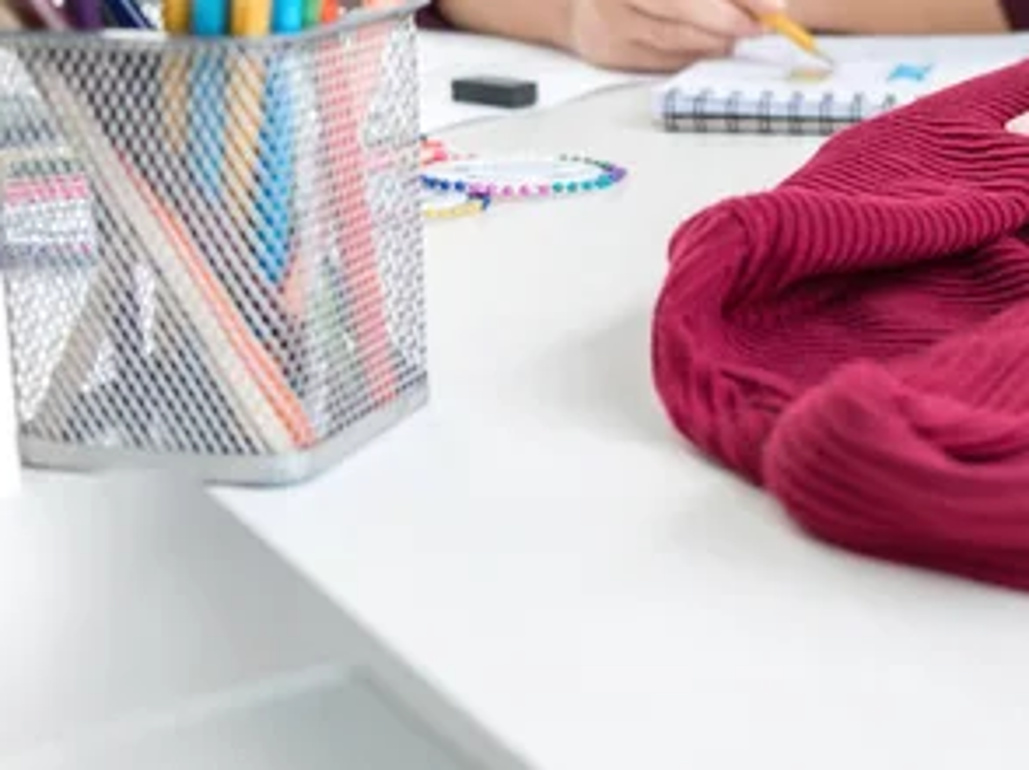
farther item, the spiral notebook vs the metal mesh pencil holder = spiral notebook
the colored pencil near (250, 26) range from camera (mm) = 702
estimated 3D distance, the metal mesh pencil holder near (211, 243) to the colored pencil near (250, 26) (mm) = 52
